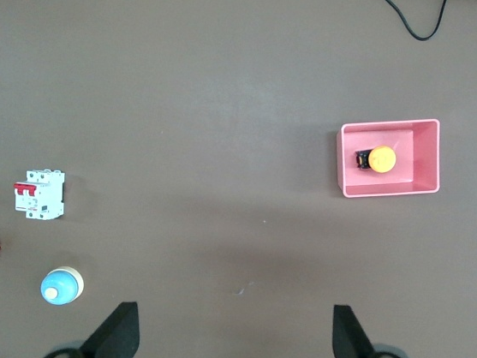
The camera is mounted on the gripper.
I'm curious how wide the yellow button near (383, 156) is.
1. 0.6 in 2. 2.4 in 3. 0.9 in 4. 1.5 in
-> 4.
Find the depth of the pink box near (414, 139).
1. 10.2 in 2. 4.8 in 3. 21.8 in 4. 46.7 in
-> 3.
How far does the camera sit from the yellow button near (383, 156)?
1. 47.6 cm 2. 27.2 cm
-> 1.
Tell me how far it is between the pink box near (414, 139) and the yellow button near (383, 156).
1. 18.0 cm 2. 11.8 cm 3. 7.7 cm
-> 2.
